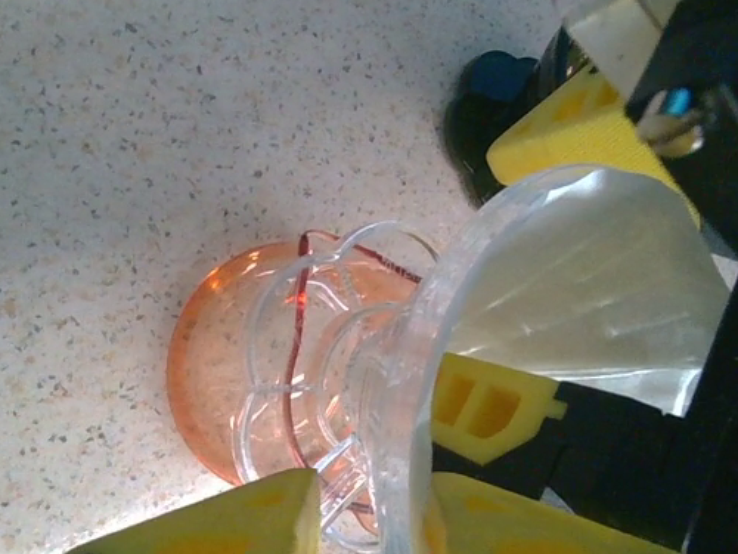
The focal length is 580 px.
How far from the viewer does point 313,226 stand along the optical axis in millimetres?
264

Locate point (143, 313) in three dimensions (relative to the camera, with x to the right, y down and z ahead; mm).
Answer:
(-88, 15, 224)

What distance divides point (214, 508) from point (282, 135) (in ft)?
0.679

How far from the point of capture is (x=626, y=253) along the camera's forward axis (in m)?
0.123

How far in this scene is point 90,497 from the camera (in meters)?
0.211

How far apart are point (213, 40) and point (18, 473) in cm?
18.4

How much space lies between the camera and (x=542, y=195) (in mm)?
102

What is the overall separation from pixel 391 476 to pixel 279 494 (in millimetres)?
18

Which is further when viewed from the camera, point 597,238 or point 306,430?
point 306,430

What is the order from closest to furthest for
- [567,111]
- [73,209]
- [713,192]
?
1. [713,192]
2. [567,111]
3. [73,209]

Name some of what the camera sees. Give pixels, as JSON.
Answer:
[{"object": "clear dripper", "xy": [570, 277]}]

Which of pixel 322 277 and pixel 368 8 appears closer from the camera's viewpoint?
pixel 322 277

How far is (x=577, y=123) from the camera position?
14.8 cm

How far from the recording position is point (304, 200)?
0.860 feet

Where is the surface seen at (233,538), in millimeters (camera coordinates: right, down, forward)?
(-16, 32, 68)

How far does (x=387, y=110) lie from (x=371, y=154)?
1.00 inches

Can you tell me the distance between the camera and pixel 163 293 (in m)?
0.228

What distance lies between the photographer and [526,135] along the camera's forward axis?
16.3 centimetres
